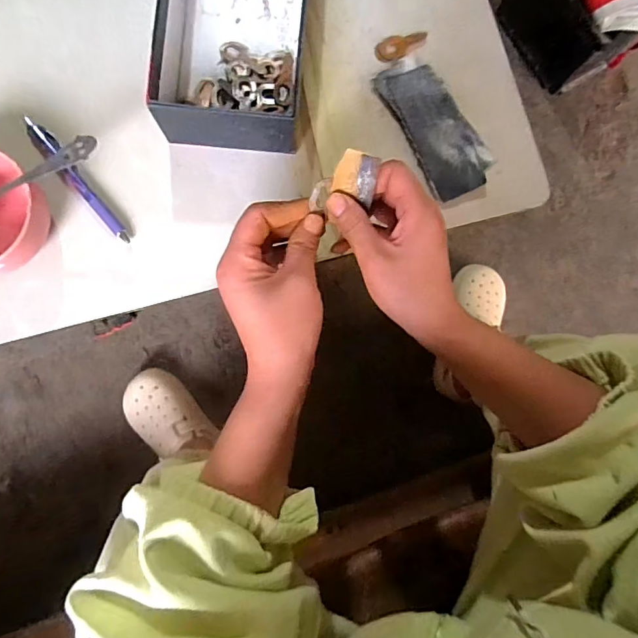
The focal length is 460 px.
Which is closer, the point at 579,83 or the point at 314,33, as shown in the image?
the point at 314,33

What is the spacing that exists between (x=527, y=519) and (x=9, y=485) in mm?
832

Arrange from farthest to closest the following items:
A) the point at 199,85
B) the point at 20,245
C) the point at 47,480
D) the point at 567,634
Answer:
1. the point at 47,480
2. the point at 199,85
3. the point at 20,245
4. the point at 567,634

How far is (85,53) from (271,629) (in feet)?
1.644

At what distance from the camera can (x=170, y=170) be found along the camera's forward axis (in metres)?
0.429

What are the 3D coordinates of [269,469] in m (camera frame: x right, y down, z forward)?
(-0.031, 0.096, 0.300)

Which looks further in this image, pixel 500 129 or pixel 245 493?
pixel 500 129

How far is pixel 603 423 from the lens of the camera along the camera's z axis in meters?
0.284

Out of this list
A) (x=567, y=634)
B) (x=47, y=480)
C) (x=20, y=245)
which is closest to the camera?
(x=567, y=634)

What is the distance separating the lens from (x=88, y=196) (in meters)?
0.417

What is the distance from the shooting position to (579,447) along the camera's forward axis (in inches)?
11.52

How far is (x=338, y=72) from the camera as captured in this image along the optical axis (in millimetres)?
443

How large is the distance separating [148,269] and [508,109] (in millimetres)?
388

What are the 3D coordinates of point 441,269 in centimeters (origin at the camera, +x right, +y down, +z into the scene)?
(8.3, -3.4, 30.4)

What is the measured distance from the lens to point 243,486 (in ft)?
0.956

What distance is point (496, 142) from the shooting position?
1.481ft

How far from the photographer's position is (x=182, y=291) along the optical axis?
43.1 cm

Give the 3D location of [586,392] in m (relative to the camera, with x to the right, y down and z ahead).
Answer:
(0.192, 0.052, 0.319)

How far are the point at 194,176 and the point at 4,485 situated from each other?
0.697 meters

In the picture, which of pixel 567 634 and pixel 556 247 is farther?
pixel 556 247

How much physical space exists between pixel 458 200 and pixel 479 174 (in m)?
0.034

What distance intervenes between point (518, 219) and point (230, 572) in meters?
0.849

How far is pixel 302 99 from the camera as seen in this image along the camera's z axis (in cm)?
43.8
